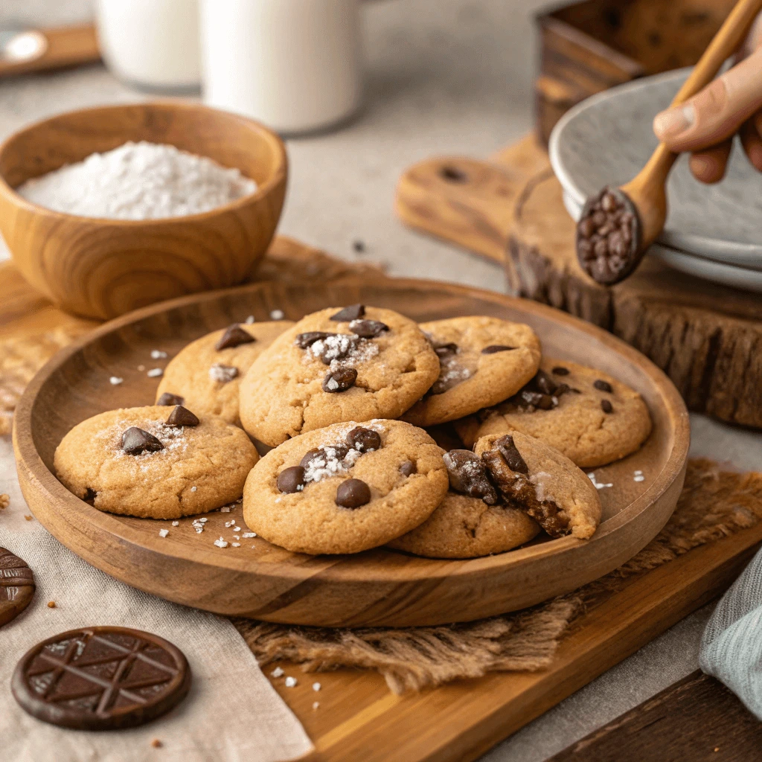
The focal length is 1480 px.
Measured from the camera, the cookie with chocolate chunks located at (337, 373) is 57.2 cm away.
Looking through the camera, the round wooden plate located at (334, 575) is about 51.6 cm away.
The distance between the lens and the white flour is 70.6 cm.
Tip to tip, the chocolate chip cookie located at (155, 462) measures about 7.7 cm.
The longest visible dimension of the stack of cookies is 22.7 cm.
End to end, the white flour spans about 11.2 cm.
